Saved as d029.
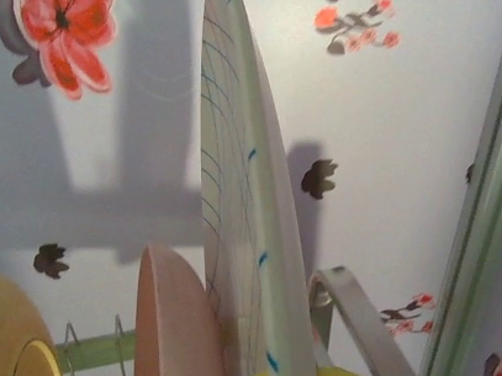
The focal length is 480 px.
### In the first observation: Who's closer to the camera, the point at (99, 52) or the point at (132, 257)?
point at (99, 52)

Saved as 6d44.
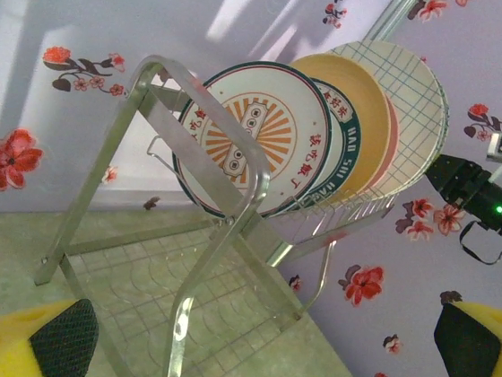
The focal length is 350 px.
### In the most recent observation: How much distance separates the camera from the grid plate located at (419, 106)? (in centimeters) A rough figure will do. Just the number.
50

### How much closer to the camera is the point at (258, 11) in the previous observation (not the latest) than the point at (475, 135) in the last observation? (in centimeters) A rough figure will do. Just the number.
30

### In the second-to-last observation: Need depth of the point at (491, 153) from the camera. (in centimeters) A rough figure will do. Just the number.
42

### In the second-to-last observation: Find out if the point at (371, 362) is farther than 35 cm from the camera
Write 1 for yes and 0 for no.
0

